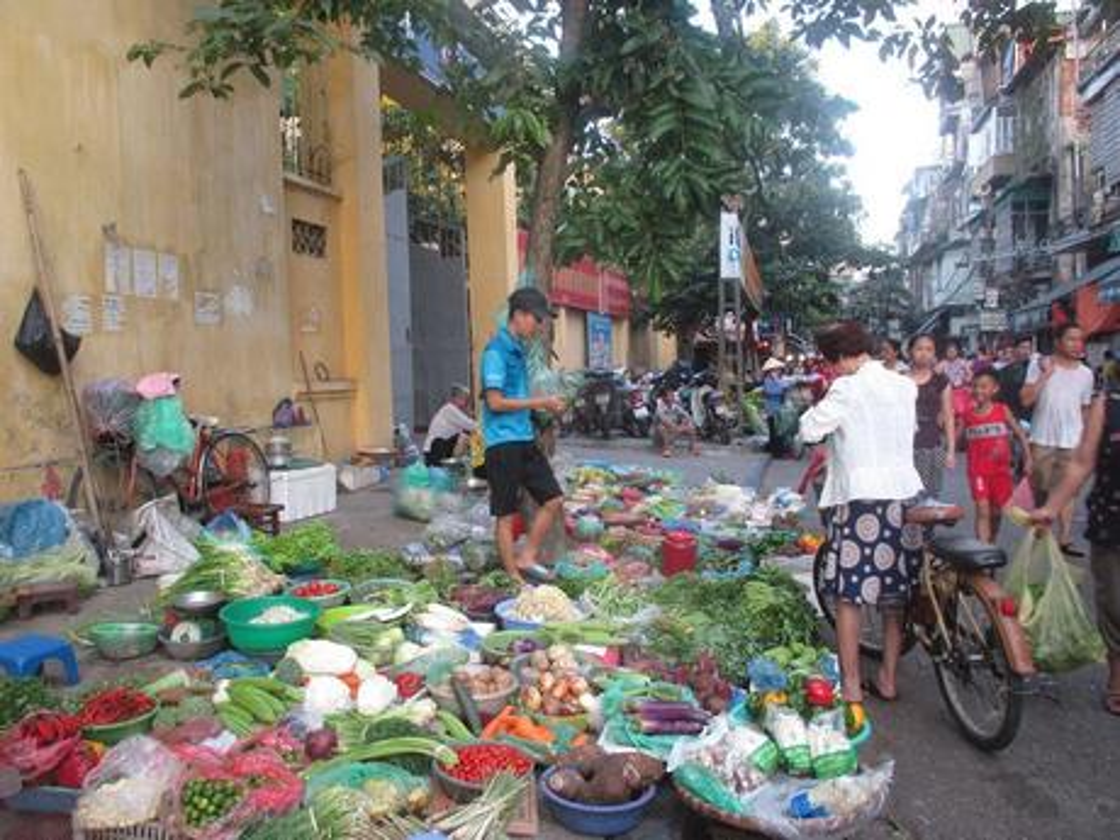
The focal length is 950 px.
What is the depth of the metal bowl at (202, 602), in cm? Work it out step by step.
Edge pixels: (171, 605), (226, 601)
Physical size ≈ 30.2 cm
Size in pixels = sqrt((226 - 171)^2 + (605 - 601)^2) = 55 px
Distance from the camera = focal length * physical size / size in pixels = 950 * 30.2 / 55 = 521.6 cm
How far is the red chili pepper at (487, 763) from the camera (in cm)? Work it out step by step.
Edge pixels: (442, 769), (528, 755)
Physical size ≈ 32.4 cm
Size in pixels = sqrt((528 - 442)^2 + (769 - 755)^2) = 87 px
Distance from the camera = focal length * physical size / size in pixels = 950 * 32.4 / 87 = 353.8 cm
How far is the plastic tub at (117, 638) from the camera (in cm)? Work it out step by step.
Edge pixels: (85, 637), (158, 637)
Physical size ≈ 38.8 cm
Size in pixels = 158 - 85 = 73 px
Distance from the camera = focal length * physical size / size in pixels = 950 * 38.8 / 73 = 504.9 cm
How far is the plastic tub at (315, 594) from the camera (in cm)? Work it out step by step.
Edge pixels: (287, 592), (348, 594)
Physical size ≈ 35.1 cm
Size in pixels = sqrt((348 - 287)^2 + (594 - 592)^2) = 61 px
Distance from the camera = focal length * physical size / size in pixels = 950 * 35.1 / 61 = 546.6 cm
